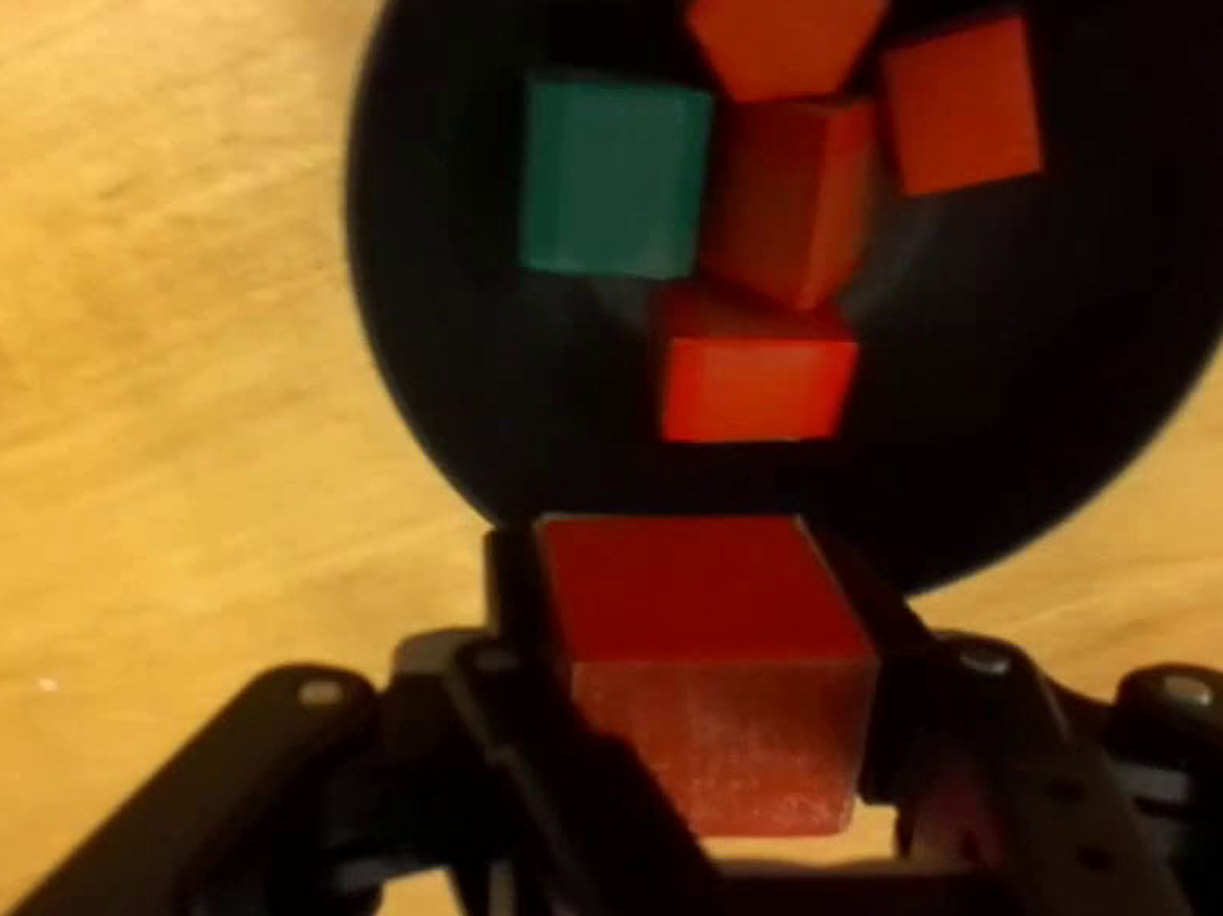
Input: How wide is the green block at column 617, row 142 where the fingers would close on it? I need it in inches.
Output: around 1.5 in
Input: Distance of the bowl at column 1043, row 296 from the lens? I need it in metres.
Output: around 0.258 m
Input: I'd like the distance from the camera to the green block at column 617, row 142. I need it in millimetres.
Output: around 238 mm
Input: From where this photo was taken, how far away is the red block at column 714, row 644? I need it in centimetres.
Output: around 13.4 cm
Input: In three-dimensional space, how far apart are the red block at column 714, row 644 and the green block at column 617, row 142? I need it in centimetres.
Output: around 13.9 cm
